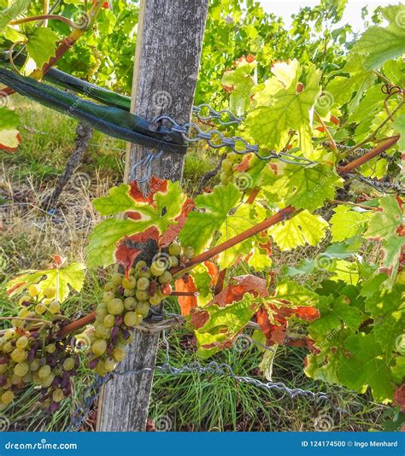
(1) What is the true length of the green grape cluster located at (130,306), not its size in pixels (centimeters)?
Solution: 16.3 cm.
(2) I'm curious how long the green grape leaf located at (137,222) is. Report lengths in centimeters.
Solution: 12.2 cm.
